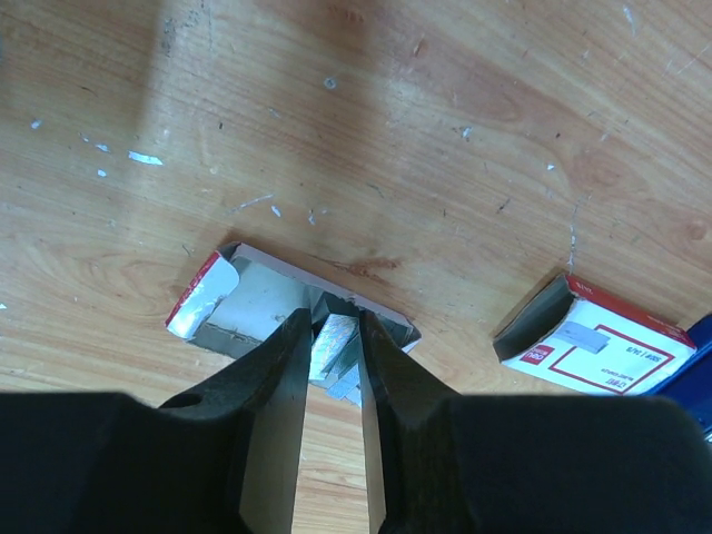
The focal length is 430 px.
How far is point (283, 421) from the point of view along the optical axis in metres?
0.10

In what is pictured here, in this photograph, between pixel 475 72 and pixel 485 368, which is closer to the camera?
pixel 475 72

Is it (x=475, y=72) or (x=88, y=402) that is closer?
(x=88, y=402)

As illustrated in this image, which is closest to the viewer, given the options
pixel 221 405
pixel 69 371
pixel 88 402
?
pixel 88 402

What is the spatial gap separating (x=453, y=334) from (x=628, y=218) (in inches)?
2.83

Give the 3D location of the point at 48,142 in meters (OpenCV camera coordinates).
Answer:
(-0.080, -0.032, 0.113)

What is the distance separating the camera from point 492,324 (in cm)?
16.6

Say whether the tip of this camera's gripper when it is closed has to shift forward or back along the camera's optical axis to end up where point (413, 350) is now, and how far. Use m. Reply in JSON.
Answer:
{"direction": "forward", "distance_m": 0.022}

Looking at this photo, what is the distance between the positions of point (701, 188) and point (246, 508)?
0.16m

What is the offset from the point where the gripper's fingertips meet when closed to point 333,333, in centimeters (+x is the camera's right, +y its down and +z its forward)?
(0.0, 0.4, 0.0)

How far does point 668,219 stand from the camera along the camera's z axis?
0.14m

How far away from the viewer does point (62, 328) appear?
15.1 centimetres

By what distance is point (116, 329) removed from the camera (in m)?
0.15

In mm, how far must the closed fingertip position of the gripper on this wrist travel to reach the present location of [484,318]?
58

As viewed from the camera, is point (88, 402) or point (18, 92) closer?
point (88, 402)

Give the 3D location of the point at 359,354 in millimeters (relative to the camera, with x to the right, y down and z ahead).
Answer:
(3, 32, 154)

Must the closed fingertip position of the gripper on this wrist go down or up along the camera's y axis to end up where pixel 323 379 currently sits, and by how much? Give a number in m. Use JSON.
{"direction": "down", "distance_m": 0.025}

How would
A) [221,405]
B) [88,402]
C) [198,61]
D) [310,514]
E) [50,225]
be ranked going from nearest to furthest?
[88,402], [221,405], [198,61], [50,225], [310,514]

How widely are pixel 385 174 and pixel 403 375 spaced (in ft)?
0.20

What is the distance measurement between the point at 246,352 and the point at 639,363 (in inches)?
5.96

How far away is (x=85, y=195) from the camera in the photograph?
4.82 inches

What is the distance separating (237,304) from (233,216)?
3.2 centimetres

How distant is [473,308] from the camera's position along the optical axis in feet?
0.53

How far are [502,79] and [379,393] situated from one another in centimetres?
8.6

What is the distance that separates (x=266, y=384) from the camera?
85 millimetres

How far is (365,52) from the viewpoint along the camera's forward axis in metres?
0.11

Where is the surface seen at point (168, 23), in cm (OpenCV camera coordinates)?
(-4.3, -5.6, 9.9)
